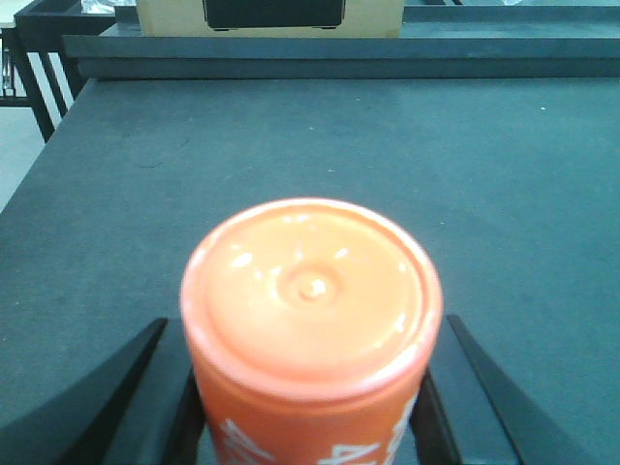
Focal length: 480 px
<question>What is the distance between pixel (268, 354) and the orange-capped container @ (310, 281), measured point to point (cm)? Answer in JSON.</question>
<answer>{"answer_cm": 1.7}</answer>
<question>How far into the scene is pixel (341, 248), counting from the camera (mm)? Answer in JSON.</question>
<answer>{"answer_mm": 100}</answer>
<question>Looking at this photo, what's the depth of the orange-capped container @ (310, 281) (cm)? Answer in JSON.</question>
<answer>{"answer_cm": 9.3}</answer>
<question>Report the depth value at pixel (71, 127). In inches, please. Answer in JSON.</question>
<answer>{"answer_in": 30.3}</answer>
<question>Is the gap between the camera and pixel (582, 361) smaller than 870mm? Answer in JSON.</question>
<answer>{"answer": true}</answer>
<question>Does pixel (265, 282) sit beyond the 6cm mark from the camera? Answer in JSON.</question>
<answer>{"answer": true}</answer>
